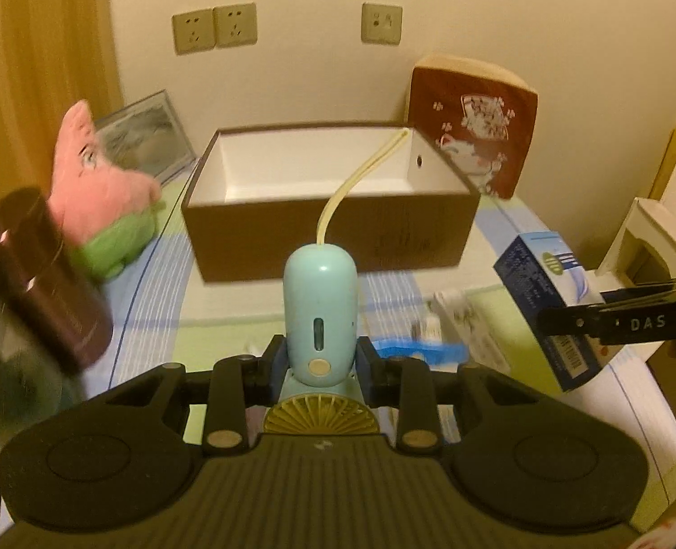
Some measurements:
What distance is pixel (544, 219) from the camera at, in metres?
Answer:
approximately 1.00m
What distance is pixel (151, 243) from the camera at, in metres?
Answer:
approximately 0.45m
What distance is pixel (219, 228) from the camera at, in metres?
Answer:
approximately 0.34m
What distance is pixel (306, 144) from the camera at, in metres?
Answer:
approximately 0.53m
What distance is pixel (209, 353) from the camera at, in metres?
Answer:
approximately 0.33m
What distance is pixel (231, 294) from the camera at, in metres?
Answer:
approximately 0.40m
